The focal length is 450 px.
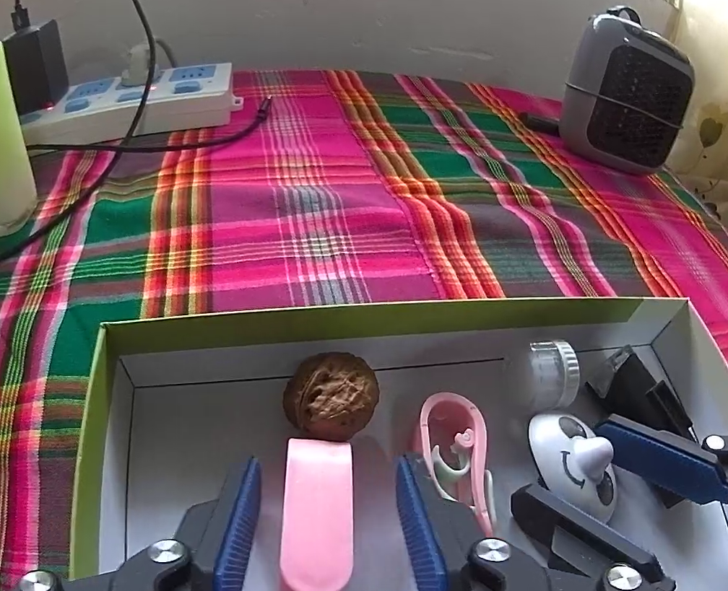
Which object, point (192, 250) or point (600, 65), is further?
point (600, 65)

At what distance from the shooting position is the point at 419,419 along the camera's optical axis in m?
0.128

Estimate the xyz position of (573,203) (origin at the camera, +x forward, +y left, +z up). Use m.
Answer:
(0.277, -0.143, 0.066)

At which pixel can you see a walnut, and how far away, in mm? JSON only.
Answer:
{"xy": [331, 396], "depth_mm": 122}

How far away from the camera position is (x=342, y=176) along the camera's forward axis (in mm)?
250

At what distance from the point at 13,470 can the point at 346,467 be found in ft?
0.381

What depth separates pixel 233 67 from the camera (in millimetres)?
423

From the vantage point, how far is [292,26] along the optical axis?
412mm

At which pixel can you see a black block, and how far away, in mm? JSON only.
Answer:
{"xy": [641, 385], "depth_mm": 145}

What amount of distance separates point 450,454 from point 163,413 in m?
0.094

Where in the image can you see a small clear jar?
(547, 371)

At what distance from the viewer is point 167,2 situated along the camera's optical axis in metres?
0.353

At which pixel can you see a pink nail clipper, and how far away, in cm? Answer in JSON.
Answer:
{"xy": [453, 439], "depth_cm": 12.9}

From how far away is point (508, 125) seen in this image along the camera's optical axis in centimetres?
35.3

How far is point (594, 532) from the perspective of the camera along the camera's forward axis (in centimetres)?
9.7

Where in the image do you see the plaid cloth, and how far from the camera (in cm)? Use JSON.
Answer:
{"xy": [327, 208], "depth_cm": 21.5}

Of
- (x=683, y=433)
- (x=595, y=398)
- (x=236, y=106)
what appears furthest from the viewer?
(x=236, y=106)

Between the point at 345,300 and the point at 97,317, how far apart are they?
102 millimetres

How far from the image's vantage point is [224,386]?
144mm

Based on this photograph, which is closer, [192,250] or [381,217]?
[192,250]

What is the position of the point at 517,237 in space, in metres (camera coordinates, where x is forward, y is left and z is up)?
(0.228, -0.082, 0.032)

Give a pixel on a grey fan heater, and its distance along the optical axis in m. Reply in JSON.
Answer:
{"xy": [627, 89], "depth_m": 0.284}

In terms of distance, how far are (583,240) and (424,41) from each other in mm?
345
